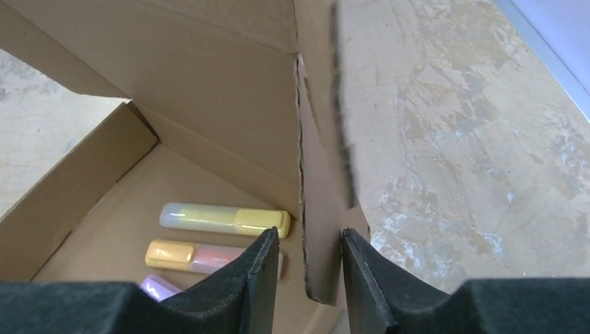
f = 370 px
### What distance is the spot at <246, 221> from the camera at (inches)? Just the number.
12.6

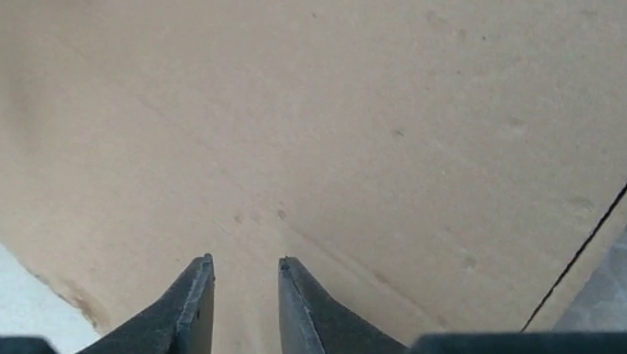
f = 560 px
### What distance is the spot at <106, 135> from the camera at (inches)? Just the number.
8.1

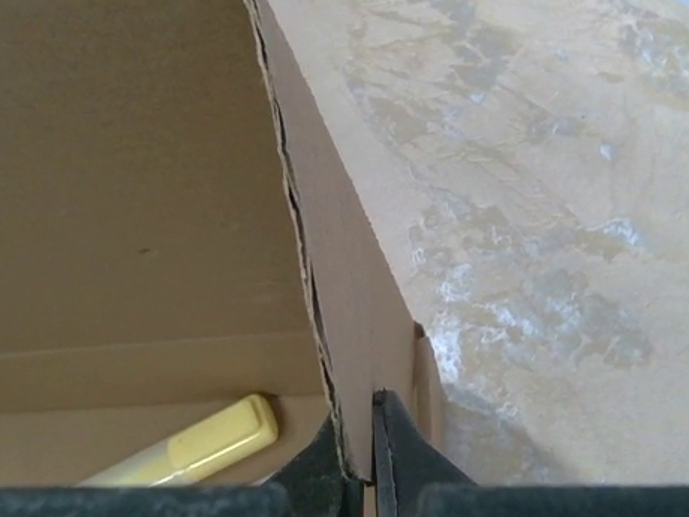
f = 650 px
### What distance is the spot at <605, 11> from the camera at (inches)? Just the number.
14.4

